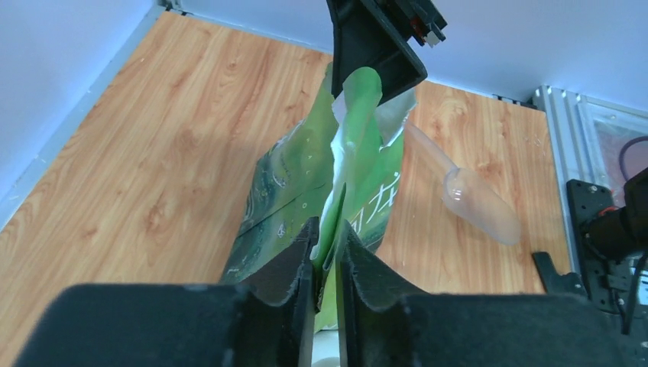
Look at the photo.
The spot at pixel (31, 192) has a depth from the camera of 39.4 cm.
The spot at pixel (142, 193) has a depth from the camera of 41.4 cm.
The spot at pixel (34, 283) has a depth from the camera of 35.0 cm.
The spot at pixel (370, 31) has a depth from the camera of 20.4 cm.
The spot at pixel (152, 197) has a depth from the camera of 41.4 cm.
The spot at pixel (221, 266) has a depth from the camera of 38.8 cm.
